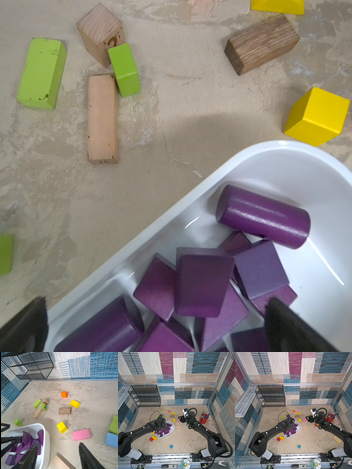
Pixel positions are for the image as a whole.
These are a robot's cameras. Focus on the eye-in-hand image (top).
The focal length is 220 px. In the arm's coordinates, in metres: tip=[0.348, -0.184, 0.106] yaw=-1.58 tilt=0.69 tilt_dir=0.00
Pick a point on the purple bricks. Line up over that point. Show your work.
Purple bricks: pixel (203, 280)
Spot straight below the gripper: (158, 279)
Gap right in the image: about 0.028 m
Gap up in the image: about 0.003 m
Image right, in the arm's axes = (cos(yaw), sin(yaw)) = (cos(-1.58), sin(-1.58)) = (-0.009, -1.000)
Image up, in the arm's axes = (-sin(yaw), cos(yaw)) = (1.000, -0.009)
Move = gap right * image right + gap up * image up = 0.028 * (-0.009, -1.000) + 0.003 * (1.000, -0.009) = (0.003, -0.028) m
Goal = tip + move = (0.348, -0.184) + (0.003, -0.028) = (0.351, -0.212) m
Distance to move = sqrt(0.003^2 + (-0.028)^2) = 0.028 m
Already lined up (within 0.02 m)? 0.028 >= 0.02, so no
